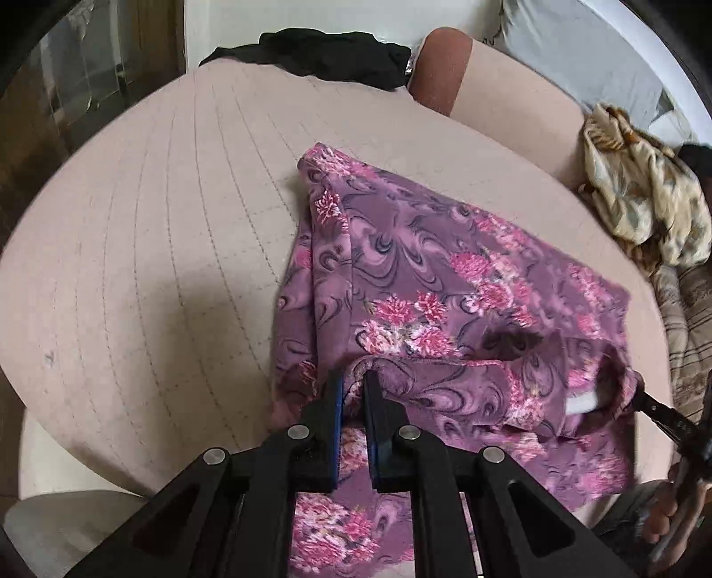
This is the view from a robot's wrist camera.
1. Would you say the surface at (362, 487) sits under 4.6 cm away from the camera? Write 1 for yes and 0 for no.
0
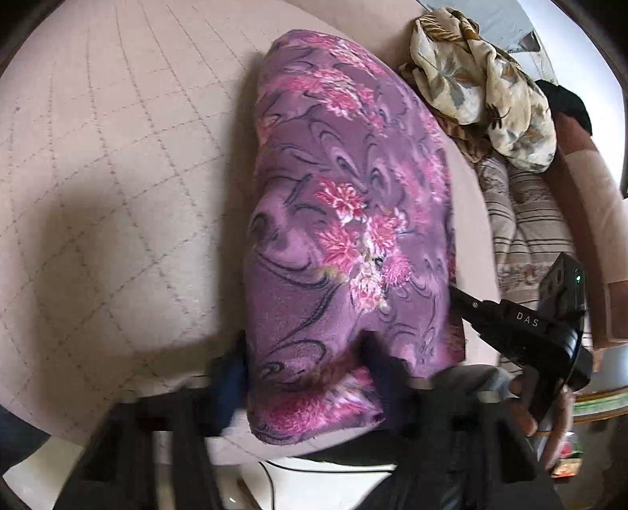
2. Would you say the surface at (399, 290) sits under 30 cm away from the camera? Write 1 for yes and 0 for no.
1
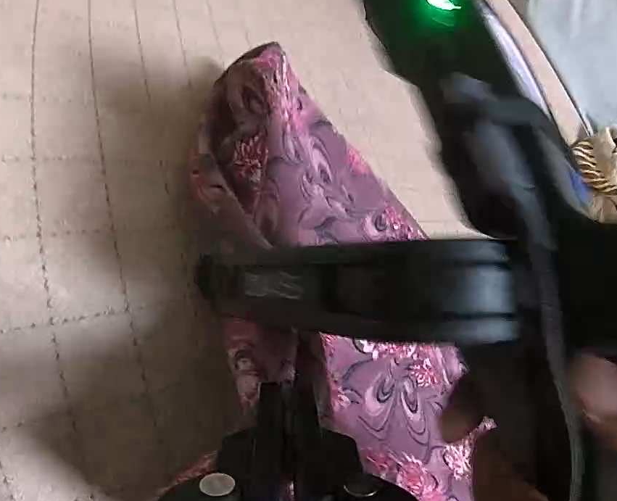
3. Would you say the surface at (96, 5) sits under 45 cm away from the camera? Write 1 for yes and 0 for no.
1
